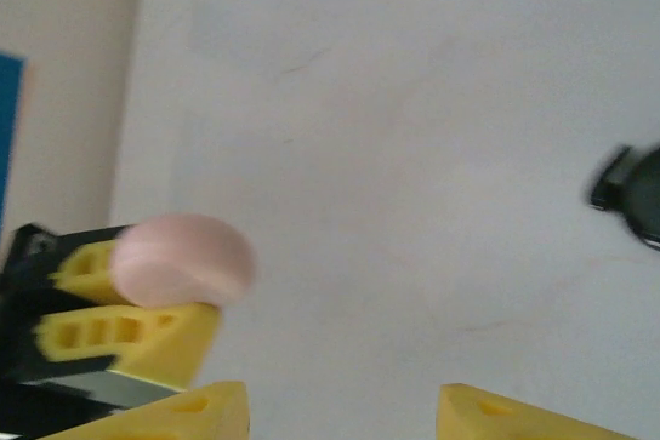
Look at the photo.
With col = int(2 * x / width), which index would the case at (181, 258) get, column 0 or column 1?
=> column 0
If this photo were mirrored side-to-side, on which side of centre would the case at (181, 258) be: right or left?
=> right
